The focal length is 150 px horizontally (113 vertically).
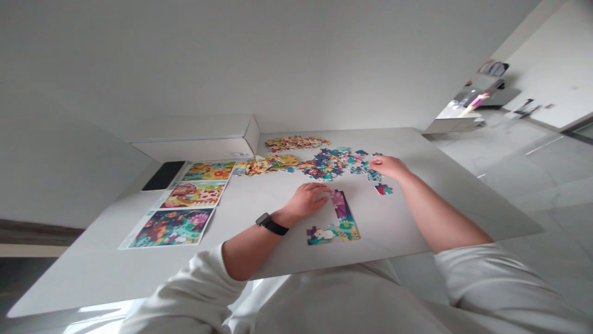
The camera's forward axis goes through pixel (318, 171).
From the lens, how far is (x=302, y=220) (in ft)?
1.33

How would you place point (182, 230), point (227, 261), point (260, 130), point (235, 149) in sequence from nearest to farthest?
point (227, 261), point (182, 230), point (235, 149), point (260, 130)

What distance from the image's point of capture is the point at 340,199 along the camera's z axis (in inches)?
18.31

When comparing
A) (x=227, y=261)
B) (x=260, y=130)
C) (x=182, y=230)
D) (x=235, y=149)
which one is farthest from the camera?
(x=260, y=130)

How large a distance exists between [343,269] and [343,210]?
18.7cm

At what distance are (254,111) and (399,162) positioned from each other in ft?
2.40

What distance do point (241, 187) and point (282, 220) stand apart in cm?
24.2

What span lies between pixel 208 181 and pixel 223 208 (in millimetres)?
158

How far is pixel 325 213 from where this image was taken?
0.43 metres

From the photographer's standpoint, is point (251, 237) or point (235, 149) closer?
point (251, 237)

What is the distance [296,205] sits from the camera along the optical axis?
36.5cm

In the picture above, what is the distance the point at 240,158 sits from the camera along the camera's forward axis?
58.0 cm

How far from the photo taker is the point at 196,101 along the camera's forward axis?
2.423 ft

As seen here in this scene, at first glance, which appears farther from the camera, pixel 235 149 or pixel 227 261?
pixel 235 149

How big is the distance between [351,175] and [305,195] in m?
0.23

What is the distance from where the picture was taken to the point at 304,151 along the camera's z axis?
2.092 feet

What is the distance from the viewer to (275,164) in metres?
0.55

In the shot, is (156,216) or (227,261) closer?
(227,261)

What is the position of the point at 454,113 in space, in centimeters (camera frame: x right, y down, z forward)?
(183.3, -103.5, 196.8)

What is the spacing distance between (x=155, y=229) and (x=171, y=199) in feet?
0.39

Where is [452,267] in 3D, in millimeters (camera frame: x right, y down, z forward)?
(236, 224, 256)

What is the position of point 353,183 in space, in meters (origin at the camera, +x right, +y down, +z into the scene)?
(0.124, 0.057, 0.514)

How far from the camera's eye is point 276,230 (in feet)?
1.09
